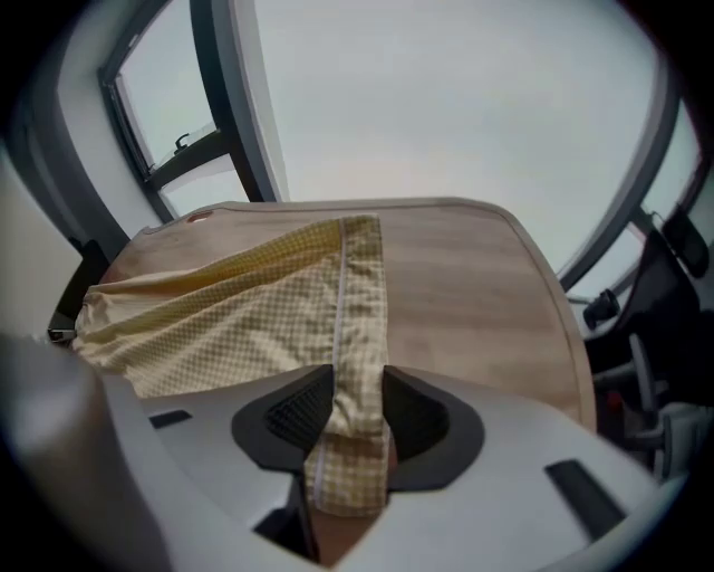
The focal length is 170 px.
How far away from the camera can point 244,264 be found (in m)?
0.154

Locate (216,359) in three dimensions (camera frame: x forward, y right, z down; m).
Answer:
(0.118, -0.127, 0.068)

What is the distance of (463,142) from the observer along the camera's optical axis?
0.371m

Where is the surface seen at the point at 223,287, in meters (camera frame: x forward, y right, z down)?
(0.144, -0.136, 0.004)

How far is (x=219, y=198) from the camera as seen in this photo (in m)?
0.651

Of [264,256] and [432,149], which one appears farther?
[432,149]

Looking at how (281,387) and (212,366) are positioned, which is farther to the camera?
(212,366)

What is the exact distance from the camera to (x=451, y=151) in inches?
15.91

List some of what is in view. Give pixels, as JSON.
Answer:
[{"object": "waistband", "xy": [360, 334]}]

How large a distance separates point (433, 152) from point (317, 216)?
47.2cm

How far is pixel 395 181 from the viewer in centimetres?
52.9

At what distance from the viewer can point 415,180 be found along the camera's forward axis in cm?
51.0

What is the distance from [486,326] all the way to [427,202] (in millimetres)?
208

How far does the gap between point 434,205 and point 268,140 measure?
633mm

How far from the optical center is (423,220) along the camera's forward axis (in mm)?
211

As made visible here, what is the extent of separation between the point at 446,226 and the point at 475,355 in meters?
0.165

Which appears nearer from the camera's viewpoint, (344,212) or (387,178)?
(344,212)

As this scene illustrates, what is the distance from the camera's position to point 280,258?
0.157 m
